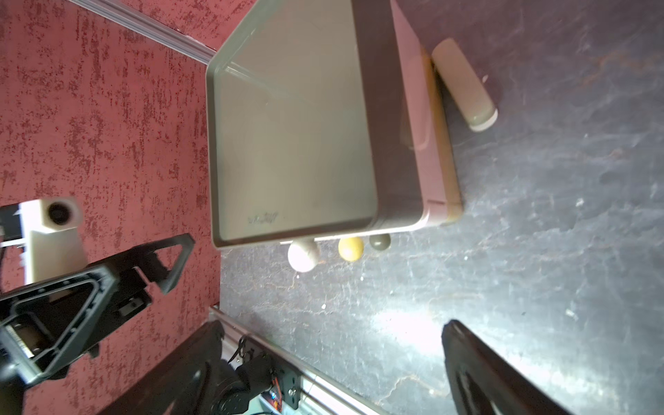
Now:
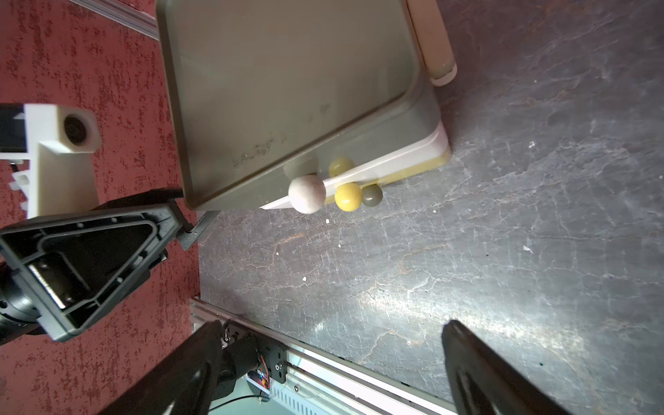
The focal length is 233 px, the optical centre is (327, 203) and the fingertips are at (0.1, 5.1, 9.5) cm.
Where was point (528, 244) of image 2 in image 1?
[573, 309]
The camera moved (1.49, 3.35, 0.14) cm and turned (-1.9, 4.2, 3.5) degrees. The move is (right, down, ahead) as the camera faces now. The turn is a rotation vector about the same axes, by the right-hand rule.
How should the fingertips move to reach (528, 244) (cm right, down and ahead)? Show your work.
Match in image 1: (573, 309)
Lens distortion: small, but non-square pixels can throw off triangulation
Depth: about 24.5 cm
Right of the camera: about 21.2 cm
Down from the camera: about 4.1 cm
Offset = (right, down, depth) - fingertips = (21.2, 4.1, 24.5) - (0.1, 5.1, 9.5) = (21.1, -1.0, 15.0) cm
Would closing now pinch that exact spot? no
